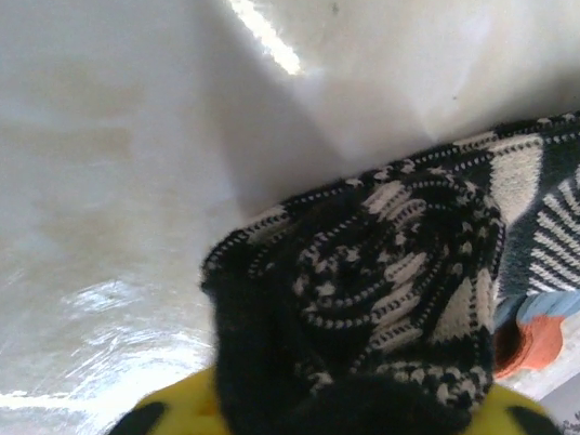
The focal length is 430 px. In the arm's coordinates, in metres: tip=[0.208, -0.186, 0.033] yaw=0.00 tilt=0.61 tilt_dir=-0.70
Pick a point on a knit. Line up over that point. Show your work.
Knit: at (355, 294)
Where the gripper would land: (293, 280)
Error right in the picture: about 0.003 m
Error up in the picture: about 0.028 m, after correcting for the viewing angle (in raw pixels, the point is below the landing spot)
Picture right, in the arm's axes = (cos(yaw), sin(yaw)) = (cos(0.00), sin(0.00)) = (1.000, 0.000)
Picture up, in the arm's axes = (-sin(yaw), cos(yaw)) = (0.000, 1.000)
Move = error right * picture right + error up * picture up = 0.003 * (1.000, 0.000) + 0.028 * (0.000, 1.000) = (0.003, 0.028) m
Goal = tip + move = (0.208, -0.186) + (0.003, 0.028) = (0.211, -0.158) m
Length of the move = sqrt(0.003^2 + 0.028^2) = 0.028 m
Lined up before moving (within 0.02 m)? 0.028 >= 0.02, so no
